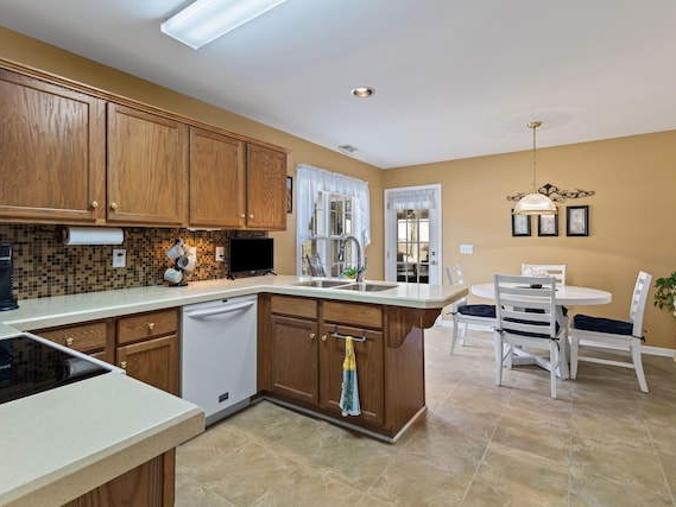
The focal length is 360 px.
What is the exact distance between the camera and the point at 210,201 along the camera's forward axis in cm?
270

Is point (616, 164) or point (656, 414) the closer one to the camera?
point (656, 414)

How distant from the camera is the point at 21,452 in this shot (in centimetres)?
57

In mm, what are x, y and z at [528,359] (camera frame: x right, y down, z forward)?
(1874, 1041, 3472)

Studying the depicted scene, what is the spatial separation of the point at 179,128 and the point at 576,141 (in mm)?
4250

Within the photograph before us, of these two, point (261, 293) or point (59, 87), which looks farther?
point (261, 293)

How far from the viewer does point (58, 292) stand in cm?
222

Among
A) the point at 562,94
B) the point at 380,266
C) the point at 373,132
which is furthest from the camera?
the point at 380,266

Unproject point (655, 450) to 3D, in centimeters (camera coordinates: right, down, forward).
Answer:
(182, 113, 200)

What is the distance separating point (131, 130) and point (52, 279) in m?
1.01

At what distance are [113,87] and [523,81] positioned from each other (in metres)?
2.91

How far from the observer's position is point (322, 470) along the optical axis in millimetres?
1892

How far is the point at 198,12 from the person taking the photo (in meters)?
1.82

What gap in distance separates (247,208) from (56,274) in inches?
52.1

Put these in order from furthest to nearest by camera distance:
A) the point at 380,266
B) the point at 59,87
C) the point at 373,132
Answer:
the point at 380,266 → the point at 373,132 → the point at 59,87

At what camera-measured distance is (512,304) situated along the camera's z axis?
2.90 m

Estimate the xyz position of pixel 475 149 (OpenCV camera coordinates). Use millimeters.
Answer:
(1754, -1328, 4500)

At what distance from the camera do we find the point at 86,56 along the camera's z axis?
235cm

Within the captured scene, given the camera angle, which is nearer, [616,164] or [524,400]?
[524,400]

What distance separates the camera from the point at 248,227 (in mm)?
3010

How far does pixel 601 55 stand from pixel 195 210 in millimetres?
2893

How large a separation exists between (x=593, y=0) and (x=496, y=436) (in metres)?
2.46

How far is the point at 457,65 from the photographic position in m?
2.41
